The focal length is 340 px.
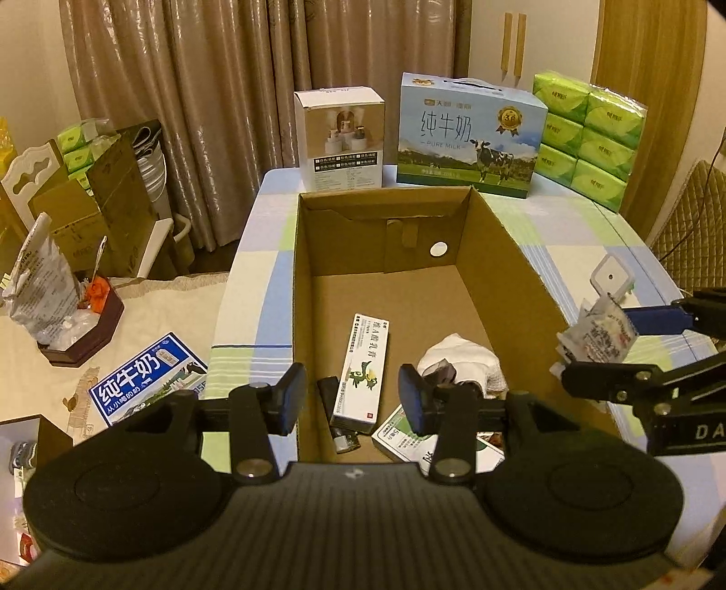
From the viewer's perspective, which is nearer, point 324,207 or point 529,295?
point 529,295

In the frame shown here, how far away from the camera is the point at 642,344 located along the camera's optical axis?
355 mm

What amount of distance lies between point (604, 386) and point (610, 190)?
690 millimetres

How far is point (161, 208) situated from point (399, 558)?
5.202 feet

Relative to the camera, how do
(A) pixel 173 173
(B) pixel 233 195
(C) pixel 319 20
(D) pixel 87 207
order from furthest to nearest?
(B) pixel 233 195, (A) pixel 173 173, (C) pixel 319 20, (D) pixel 87 207

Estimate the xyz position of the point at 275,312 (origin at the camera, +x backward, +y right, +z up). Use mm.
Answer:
(-415, -99, -31)

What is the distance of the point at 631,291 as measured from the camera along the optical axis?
427mm

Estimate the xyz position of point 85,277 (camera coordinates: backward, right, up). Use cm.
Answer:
(-81.0, -83.7, 3.3)

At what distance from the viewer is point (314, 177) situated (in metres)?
0.548

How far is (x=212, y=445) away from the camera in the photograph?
0.291 metres

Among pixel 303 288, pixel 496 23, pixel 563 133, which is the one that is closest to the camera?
pixel 303 288

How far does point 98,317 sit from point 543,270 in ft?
3.223

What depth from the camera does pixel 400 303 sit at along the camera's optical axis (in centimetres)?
42.5

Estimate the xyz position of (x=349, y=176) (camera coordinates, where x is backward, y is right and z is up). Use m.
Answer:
(-0.563, -0.009, 0.193)

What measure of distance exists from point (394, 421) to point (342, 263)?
22.9 cm

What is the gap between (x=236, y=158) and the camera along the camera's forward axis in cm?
145.2

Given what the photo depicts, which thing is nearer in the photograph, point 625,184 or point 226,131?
point 625,184

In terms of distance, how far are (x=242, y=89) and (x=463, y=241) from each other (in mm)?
1253

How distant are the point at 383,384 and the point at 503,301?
6.12 inches

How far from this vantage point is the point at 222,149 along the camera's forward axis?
1.399 m

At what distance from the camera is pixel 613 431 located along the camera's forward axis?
0.547 feet

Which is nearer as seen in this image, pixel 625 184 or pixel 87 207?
pixel 625 184

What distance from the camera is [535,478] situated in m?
0.051
